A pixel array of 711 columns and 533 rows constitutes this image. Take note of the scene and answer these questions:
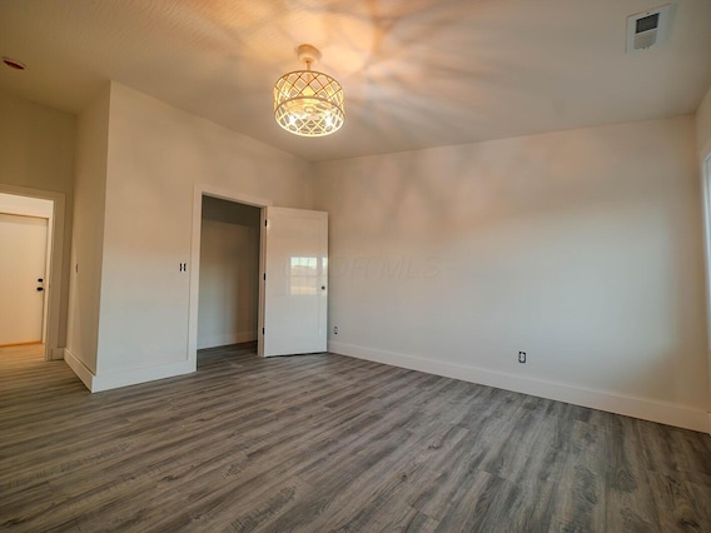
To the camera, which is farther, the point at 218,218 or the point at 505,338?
the point at 218,218

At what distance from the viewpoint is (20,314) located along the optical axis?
4.88 meters

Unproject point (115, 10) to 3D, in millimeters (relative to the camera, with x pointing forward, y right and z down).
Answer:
(2051, -1564, -1671)

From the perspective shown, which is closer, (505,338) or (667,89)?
(667,89)

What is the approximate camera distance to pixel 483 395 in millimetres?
3098

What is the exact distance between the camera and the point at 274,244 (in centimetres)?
439

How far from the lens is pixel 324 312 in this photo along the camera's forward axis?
15.2 ft

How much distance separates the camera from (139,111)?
316cm

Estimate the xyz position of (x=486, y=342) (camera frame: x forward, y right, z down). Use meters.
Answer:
(3.47, 1.47, 0.85)

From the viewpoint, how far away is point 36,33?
234 centimetres

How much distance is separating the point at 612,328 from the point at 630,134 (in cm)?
181

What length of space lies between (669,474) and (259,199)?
15.1 feet

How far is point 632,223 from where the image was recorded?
110 inches

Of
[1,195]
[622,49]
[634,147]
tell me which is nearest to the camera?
[622,49]

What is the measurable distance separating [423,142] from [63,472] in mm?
4159

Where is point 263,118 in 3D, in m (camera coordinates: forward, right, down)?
(3.49, -1.03, -1.66)

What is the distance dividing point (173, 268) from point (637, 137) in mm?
4778

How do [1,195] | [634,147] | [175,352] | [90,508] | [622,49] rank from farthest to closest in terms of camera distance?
[1,195] → [175,352] → [634,147] → [622,49] → [90,508]

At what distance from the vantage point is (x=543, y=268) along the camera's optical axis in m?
3.18

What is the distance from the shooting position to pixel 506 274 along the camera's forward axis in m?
3.38

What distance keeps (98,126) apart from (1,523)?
3361mm

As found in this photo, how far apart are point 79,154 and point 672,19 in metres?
5.54

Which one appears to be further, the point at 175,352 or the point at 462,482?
the point at 175,352
